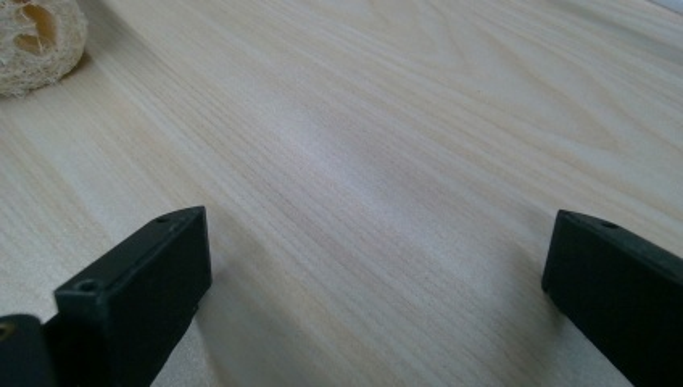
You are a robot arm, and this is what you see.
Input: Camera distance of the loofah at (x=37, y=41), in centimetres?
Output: 11.9 centimetres.
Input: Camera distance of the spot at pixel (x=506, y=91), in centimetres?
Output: 12.9 centimetres.
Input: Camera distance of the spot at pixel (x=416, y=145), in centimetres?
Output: 11.8 centimetres.
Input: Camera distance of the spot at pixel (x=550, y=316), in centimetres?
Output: 9.3 centimetres.
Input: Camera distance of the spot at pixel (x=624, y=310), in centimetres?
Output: 6.4 centimetres.
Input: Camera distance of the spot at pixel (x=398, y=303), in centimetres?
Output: 9.5 centimetres.
